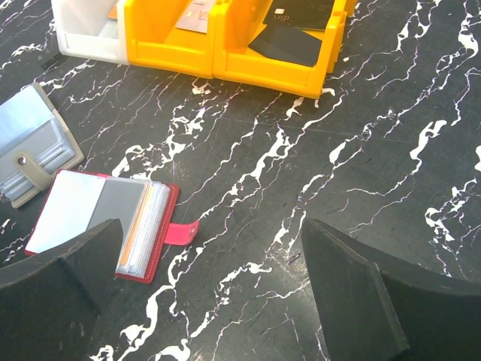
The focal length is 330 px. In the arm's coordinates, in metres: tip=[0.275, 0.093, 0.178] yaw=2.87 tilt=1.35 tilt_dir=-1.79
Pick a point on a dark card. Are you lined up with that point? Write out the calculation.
Dark card: at (282, 43)
Where the gripper would land, going straight down: (252, 285)
Offset right in the image ≈ 0.054 m
Offset up in the image ≈ 0.280 m
Image right, in the arm's axes = (cos(yaw), sin(yaw)) = (cos(2.87), sin(2.87)) = (-0.963, 0.268)
Image up, in the arm's axes = (-sin(yaw), cos(yaw)) = (-0.268, -0.963)
Move = offset right × image right + offset up × image up = 0.054 × (-0.963, 0.268) + 0.280 × (-0.268, -0.963) = (-0.127, -0.255) m
Goal = tip + move = (0.275, 0.093) + (-0.127, -0.255) = (0.148, -0.162) m
Distance to move = √((-0.127)² + (-0.255)²) = 0.285 m
Lined up (within 0.02 m)? 0.285 ≥ 0.02, so no
